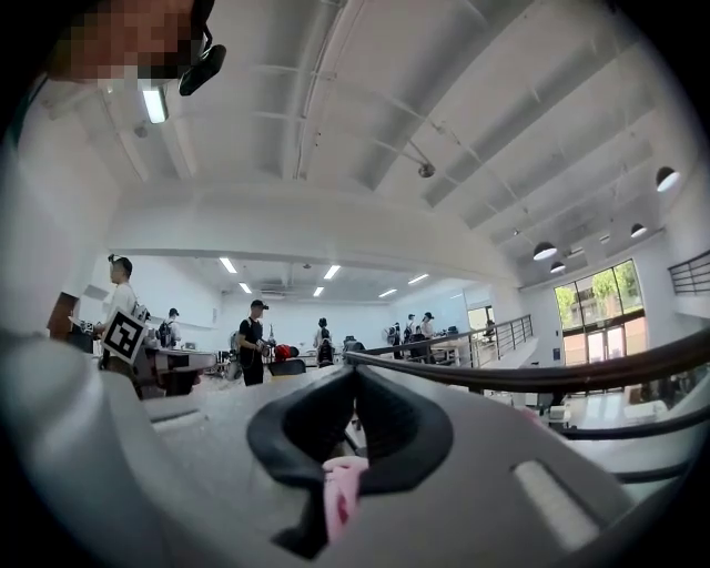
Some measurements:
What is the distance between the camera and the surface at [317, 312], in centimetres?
651.3 cm.
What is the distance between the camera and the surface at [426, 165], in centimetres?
165.2 cm.
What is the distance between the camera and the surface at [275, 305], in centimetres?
597.9 cm.
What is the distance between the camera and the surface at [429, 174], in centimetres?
171.3 cm.
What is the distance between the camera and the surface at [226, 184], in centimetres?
194.8 cm.
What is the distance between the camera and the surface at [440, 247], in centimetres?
339.5 cm.
